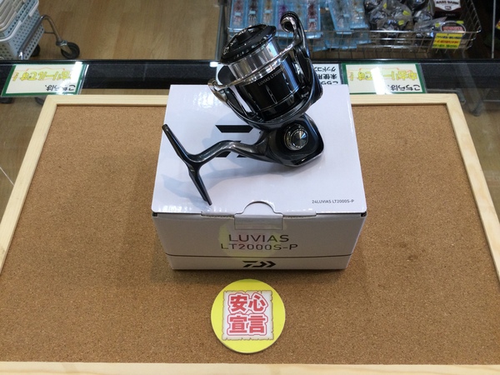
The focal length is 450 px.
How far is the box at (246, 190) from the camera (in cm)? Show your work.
Opposite edges: (151, 199), (366, 198)
True span ≈ 17.9 cm
Apparent span = √((366 - 151)² + (199 - 198)²) = 215 px
Depth = focal length × true span / apparent span = 450 × 17.9 / 215 = 37.5 cm
